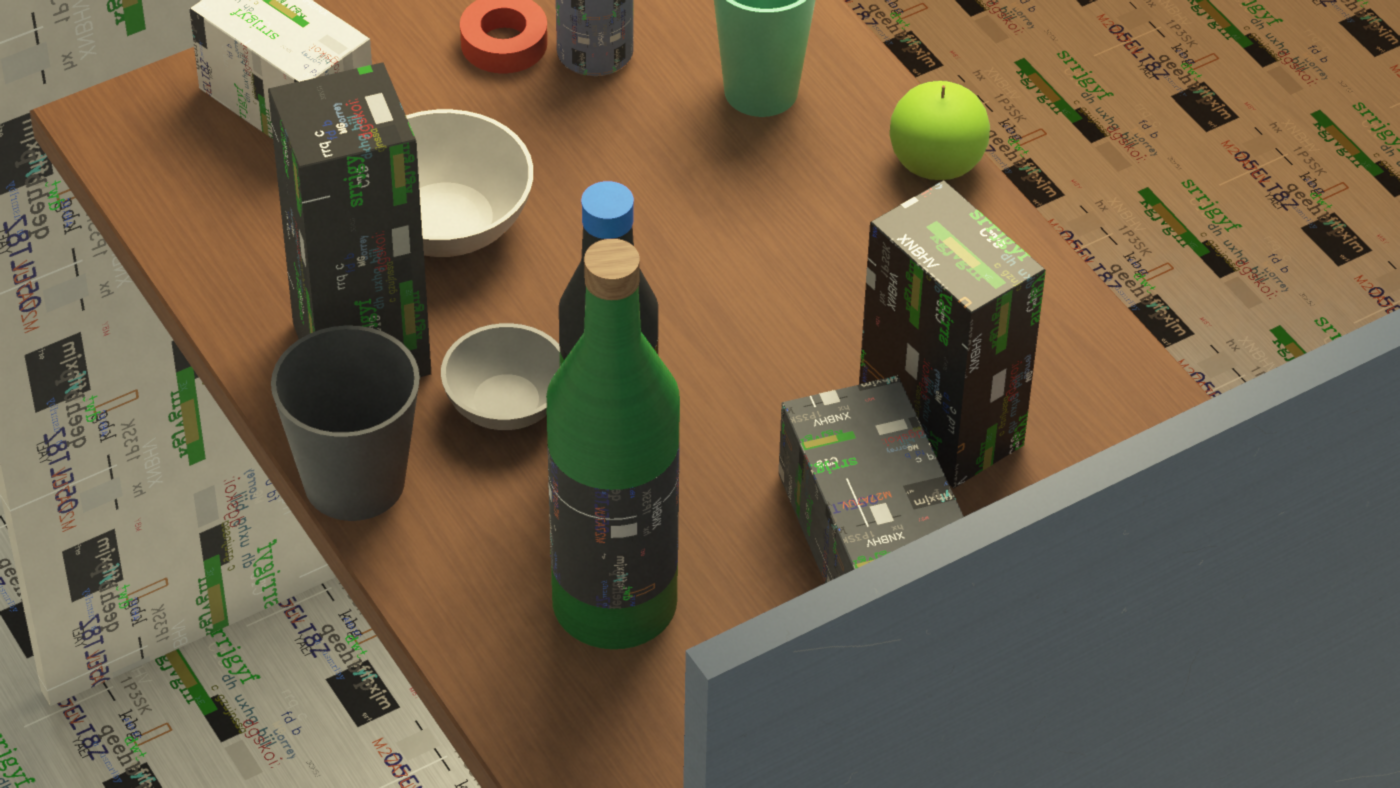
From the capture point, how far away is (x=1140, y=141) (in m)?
3.782

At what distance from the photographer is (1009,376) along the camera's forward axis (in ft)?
7.268

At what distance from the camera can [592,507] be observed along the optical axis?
6.813 feet

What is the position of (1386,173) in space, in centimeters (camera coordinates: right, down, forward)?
(71.1, -22.8, 375.6)

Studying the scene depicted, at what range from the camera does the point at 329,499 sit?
7.285 feet

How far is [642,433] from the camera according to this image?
2.035m

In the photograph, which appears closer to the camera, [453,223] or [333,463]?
[333,463]

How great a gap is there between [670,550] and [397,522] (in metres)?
0.198

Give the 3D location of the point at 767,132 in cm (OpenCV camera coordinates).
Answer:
(4.6, -17.8, 246.5)

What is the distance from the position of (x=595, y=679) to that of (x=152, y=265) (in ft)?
1.466

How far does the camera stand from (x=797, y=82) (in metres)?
2.468

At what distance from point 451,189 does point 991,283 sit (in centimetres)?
43.7

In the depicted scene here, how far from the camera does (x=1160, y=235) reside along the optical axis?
3693mm

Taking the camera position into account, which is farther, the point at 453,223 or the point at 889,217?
the point at 453,223

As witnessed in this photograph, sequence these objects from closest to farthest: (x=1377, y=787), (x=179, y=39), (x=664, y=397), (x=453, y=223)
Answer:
(x=664, y=397) → (x=1377, y=787) → (x=453, y=223) → (x=179, y=39)

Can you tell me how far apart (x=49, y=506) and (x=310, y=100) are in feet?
3.328

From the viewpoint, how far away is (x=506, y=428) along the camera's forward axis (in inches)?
89.17

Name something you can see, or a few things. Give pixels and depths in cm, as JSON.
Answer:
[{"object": "box", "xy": [953, 326], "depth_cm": 216.3}, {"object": "cup", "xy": [345, 400], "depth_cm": 225.0}]
